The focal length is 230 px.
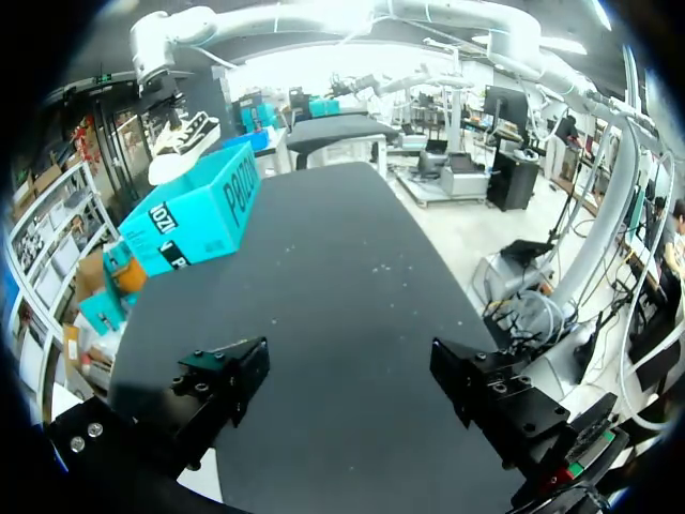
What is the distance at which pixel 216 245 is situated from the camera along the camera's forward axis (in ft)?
1.347

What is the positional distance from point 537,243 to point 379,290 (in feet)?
3.128

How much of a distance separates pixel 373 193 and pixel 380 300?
342 millimetres

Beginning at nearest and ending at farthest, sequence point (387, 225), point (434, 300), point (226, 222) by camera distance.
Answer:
point (434, 300)
point (226, 222)
point (387, 225)

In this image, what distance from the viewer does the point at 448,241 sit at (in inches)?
60.02

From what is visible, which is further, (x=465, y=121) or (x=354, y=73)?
(x=354, y=73)

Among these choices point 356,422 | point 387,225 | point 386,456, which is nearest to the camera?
point 386,456

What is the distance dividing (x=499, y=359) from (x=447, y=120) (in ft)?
7.632

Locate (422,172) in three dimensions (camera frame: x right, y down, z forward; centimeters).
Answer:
(77.0, -95.2, 216.9)

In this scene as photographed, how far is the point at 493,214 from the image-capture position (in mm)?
1755

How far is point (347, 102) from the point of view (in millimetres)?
4188

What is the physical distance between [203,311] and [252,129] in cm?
182.1

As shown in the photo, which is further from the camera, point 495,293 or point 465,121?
point 465,121

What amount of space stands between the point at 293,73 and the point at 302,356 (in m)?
4.974

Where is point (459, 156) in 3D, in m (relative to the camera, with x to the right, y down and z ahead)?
(0.975, -0.939, 1.669)

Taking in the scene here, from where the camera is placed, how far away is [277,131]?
1707 millimetres

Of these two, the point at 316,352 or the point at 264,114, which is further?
the point at 264,114

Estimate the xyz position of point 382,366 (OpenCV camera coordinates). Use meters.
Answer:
(0.040, 0.124, 0.251)

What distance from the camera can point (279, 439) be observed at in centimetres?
18.8

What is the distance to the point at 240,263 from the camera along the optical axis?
0.408 meters

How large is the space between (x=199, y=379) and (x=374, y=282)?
304 mm

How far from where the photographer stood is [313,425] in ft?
0.663

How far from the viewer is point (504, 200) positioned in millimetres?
1711
